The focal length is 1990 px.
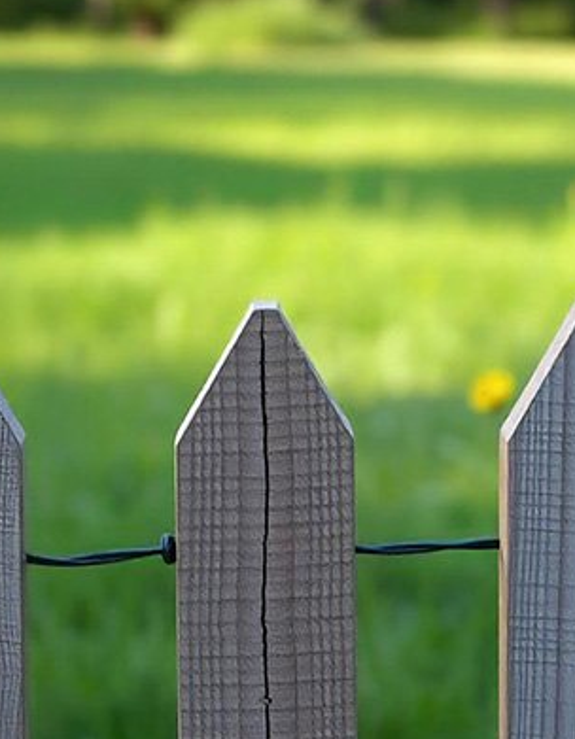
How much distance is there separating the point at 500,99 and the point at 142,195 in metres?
6.17

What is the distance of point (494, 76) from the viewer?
701 inches

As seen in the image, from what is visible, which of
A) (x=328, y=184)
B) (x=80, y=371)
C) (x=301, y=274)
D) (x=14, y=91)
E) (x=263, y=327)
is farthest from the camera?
(x=14, y=91)

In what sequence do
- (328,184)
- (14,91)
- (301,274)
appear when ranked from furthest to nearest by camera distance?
1. (14,91)
2. (328,184)
3. (301,274)

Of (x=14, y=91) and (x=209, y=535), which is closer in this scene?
(x=209, y=535)

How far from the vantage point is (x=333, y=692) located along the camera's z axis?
169 centimetres

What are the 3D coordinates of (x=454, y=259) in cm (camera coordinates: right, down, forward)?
(60, -39, 716)

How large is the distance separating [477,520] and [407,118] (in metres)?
8.99

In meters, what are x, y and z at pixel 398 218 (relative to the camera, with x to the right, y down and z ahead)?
(0.46, -0.62, 8.20)

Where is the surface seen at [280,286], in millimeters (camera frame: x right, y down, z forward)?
(-22, -275, 6584)

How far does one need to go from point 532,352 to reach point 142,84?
11.6 meters

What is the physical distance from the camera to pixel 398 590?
387cm

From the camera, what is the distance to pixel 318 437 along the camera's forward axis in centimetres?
166

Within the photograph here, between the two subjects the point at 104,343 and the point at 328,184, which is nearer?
the point at 104,343

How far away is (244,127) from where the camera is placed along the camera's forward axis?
12292 millimetres

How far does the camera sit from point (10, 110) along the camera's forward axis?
1371cm

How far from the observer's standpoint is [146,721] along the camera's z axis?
3143mm

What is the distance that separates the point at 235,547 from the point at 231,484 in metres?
0.05

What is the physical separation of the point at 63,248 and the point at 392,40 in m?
25.0

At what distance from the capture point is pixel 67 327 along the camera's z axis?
5.98 m

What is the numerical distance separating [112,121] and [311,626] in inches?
452

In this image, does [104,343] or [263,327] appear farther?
[104,343]

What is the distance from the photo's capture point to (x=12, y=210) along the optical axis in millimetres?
8535
